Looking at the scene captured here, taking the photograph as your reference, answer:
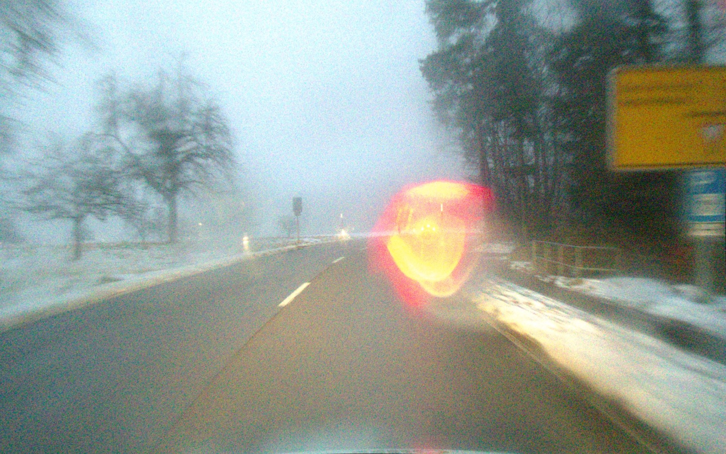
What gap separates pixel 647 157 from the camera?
10.6 meters

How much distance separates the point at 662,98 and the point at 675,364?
5.73 m

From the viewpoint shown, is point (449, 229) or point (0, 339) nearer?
point (0, 339)

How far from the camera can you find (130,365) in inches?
255

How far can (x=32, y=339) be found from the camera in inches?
319

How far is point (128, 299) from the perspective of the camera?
12.5 meters

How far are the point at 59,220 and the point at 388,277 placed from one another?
15.0 m

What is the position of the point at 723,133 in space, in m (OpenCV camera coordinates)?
(6.12, -1.48, 10.54)

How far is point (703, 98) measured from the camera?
34.5ft

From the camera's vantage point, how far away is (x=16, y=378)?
6.04 metres

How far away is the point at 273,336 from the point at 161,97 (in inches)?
1221

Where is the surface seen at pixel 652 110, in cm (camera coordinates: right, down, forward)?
(491, -186, 1057)

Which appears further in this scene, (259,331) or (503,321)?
(503,321)

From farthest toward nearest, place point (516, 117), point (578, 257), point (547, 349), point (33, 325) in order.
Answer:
1. point (516, 117)
2. point (578, 257)
3. point (33, 325)
4. point (547, 349)

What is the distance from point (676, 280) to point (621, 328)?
6.81m

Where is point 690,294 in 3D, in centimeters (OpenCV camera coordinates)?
(647, 137, 1228)

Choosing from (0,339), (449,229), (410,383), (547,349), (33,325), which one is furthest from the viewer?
(449,229)

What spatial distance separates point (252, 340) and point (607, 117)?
23.3ft

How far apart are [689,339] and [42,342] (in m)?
8.60

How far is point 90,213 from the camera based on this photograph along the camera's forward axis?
83.2 ft

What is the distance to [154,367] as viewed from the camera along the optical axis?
21.1ft

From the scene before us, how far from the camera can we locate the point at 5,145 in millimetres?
12557

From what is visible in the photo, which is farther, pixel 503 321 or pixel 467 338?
pixel 503 321
